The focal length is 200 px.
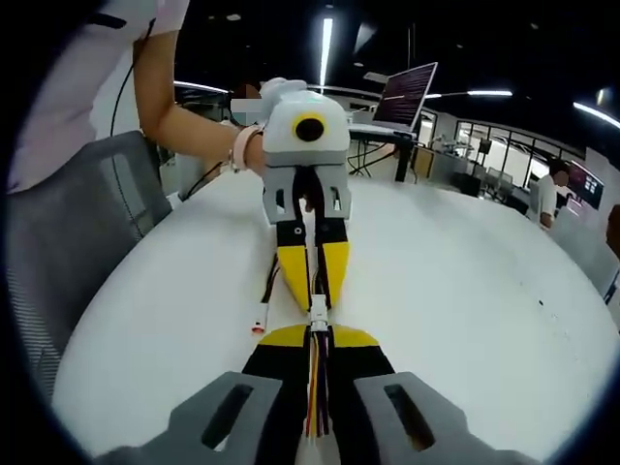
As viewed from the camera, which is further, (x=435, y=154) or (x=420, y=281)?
(x=435, y=154)

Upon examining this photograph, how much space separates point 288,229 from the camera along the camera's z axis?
0.16m

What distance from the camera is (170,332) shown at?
0.396ft

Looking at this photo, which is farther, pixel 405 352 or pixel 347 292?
pixel 347 292

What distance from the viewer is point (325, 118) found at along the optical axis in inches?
5.66

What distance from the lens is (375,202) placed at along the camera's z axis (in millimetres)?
394

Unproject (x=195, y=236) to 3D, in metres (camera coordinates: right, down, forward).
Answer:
(-0.162, 0.001, 0.239)

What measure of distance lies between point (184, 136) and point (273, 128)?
0.21m

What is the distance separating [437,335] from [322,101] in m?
0.22

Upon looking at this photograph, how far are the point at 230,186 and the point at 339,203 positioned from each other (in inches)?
13.00

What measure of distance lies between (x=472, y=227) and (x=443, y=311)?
29.7 centimetres

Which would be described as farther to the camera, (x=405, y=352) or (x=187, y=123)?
(x=187, y=123)

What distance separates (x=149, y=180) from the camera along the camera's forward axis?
25.7 cm

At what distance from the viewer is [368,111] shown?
17.512 ft

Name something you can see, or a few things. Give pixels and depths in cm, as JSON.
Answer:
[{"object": "white JST connectors", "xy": [318, 312], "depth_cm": 13.6}]

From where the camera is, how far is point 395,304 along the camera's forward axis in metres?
0.17

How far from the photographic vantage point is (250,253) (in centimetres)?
22.4

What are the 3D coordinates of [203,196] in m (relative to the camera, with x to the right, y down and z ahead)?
(-0.225, -0.080, 0.361)
